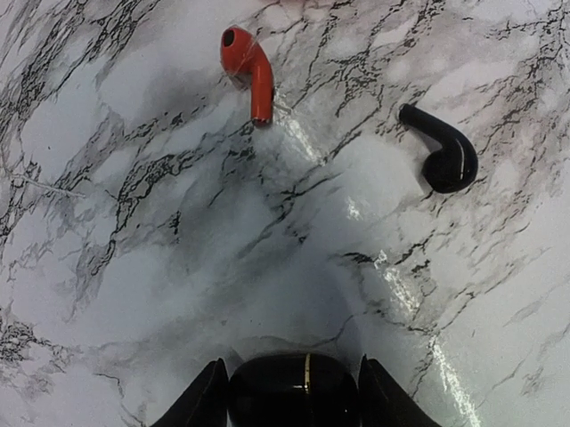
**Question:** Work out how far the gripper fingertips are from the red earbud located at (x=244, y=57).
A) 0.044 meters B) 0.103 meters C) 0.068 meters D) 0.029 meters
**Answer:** B

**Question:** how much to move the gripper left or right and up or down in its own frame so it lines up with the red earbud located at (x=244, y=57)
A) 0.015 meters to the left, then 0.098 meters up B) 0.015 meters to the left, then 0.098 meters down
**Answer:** A

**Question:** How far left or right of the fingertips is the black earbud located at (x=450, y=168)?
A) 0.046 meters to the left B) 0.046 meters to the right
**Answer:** B

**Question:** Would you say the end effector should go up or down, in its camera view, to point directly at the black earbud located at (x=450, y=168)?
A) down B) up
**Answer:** B

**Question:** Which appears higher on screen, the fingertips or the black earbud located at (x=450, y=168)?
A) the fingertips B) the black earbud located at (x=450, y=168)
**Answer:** B

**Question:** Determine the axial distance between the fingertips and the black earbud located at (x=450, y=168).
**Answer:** 0.016 meters

